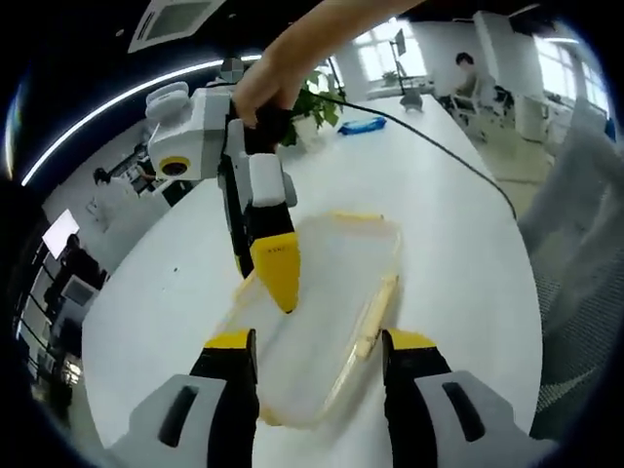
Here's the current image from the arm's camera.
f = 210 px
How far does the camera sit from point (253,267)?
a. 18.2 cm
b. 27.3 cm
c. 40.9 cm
a
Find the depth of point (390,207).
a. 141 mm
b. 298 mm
b
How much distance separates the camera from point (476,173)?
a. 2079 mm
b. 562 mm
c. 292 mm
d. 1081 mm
c
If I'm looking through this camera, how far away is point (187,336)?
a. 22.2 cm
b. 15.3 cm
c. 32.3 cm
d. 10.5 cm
a
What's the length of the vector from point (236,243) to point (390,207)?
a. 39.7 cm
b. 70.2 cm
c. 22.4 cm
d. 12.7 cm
c
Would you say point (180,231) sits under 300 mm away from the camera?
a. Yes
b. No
b
